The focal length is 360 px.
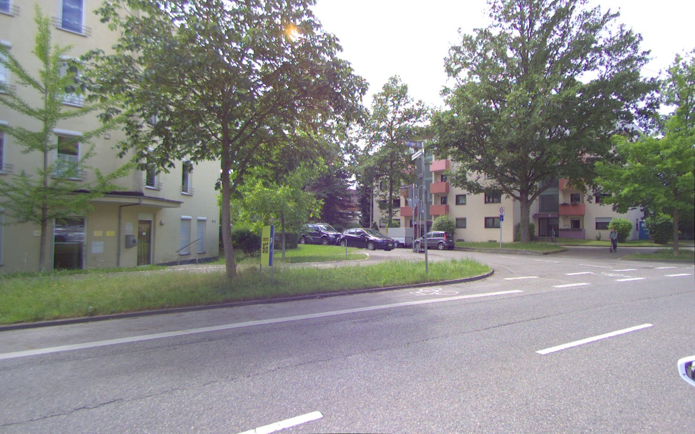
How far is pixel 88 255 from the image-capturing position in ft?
48.6

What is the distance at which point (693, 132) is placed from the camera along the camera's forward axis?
64.9 feet

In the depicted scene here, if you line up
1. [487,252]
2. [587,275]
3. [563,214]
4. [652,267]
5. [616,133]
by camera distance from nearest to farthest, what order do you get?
[587,275], [652,267], [487,252], [616,133], [563,214]

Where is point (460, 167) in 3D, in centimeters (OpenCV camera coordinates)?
(1327, -606, 4298)

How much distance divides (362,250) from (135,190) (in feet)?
35.1

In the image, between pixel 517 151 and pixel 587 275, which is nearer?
pixel 587 275

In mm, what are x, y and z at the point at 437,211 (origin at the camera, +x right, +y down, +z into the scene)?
(10871, -965, 44418)

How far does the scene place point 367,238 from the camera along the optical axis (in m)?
22.8

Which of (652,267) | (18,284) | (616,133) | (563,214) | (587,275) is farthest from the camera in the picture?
(563,214)

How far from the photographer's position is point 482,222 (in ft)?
134

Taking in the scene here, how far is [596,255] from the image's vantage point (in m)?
19.9

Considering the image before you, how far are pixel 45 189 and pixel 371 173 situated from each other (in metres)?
30.3

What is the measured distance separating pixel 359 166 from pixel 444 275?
80.3 feet

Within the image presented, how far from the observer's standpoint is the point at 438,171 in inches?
1809

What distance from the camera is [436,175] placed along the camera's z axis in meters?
46.2

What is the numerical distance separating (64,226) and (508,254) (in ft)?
70.4

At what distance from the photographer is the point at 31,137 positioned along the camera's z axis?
38.2 feet

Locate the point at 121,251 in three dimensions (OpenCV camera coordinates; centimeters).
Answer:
(-1008, 137, 1572)

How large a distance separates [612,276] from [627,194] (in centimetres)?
1394

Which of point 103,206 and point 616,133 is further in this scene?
point 616,133

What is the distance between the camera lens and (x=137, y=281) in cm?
798

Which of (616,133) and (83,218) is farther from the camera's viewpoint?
(616,133)

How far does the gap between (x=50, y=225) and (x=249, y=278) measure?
36.1ft
